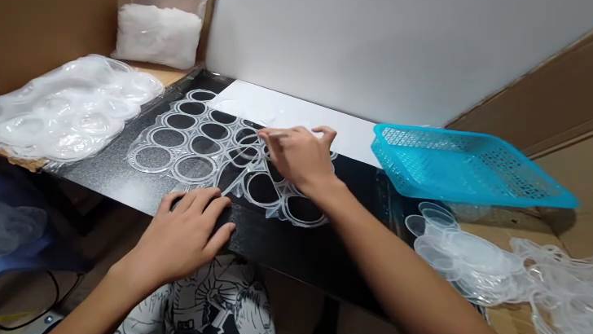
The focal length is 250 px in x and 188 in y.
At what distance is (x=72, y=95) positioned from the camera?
0.325 m

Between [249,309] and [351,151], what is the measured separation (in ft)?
1.300

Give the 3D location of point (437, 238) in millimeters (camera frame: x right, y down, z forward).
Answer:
(197, 135, 489)

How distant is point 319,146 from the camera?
0.370 m

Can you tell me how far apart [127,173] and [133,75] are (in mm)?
304

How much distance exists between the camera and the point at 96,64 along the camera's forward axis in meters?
0.352

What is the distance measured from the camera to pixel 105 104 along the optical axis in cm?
36.4

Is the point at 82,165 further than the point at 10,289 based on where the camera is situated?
No

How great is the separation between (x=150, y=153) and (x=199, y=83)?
0.298 metres

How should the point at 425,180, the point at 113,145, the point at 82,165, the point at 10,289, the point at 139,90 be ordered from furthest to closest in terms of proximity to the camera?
the point at 10,289 > the point at 425,180 > the point at 139,90 > the point at 113,145 > the point at 82,165

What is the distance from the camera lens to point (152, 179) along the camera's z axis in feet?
1.154

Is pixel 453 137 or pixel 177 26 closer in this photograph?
pixel 177 26

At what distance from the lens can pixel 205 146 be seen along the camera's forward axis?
0.434m

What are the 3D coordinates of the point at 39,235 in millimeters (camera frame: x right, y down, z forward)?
(-626, 239, 531)

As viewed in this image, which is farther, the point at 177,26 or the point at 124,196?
the point at 177,26

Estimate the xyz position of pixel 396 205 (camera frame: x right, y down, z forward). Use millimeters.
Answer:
(158, 81, 518)

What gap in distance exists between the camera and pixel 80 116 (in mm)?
332

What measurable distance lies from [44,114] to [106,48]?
0.267m

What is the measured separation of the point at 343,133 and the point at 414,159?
153 millimetres

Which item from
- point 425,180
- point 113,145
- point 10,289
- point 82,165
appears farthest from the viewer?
point 10,289

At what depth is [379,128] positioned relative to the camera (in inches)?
22.70

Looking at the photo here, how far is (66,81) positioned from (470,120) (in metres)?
0.806

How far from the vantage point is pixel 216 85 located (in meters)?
0.573
